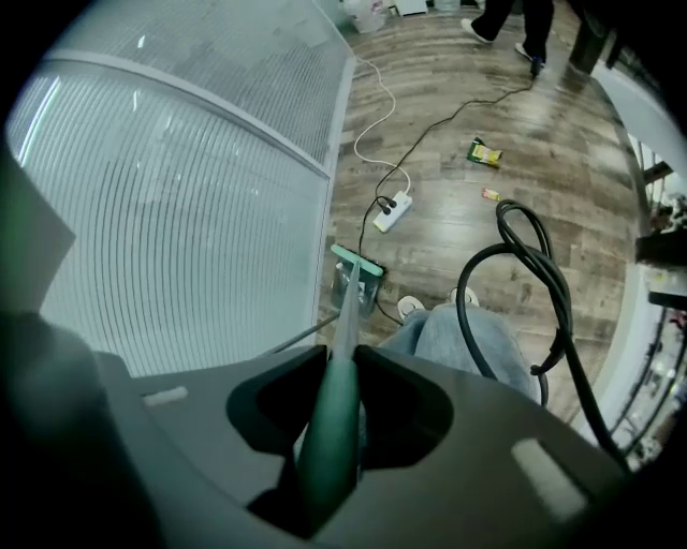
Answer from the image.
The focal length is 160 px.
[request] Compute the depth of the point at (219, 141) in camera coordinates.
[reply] ~0.370 m
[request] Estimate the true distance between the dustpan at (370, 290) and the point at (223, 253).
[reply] ~0.632 m
